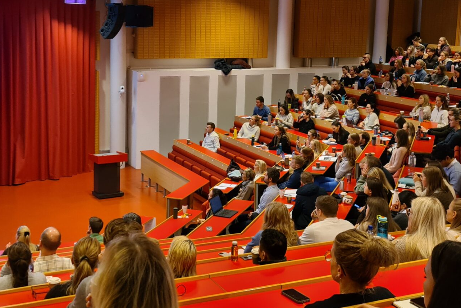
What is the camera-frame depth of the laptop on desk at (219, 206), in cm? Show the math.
Opposite edges: (209, 199), (232, 216)
Real size across the view ≈ 37.5 cm
Apparent size = √((232 − 209)² + (216 − 199)²) = 29 px
Focal length ≈ 600 px
Distance = focal length × real size / apparent size = 600 × 37.5 / 29 = 775.9 cm
